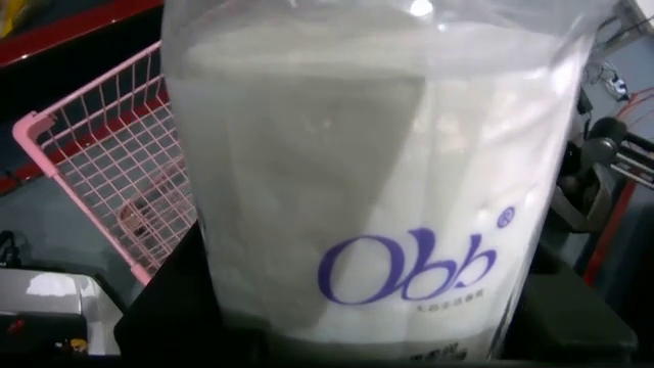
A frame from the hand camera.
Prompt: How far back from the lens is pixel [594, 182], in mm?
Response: 1457 millimetres

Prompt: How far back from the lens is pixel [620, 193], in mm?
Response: 1639 millimetres

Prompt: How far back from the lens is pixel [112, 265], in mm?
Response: 1023 millimetres

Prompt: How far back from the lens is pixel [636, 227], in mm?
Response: 1657 millimetres

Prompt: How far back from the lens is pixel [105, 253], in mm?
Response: 1019 millimetres

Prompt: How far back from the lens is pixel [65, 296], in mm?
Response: 778 millimetres

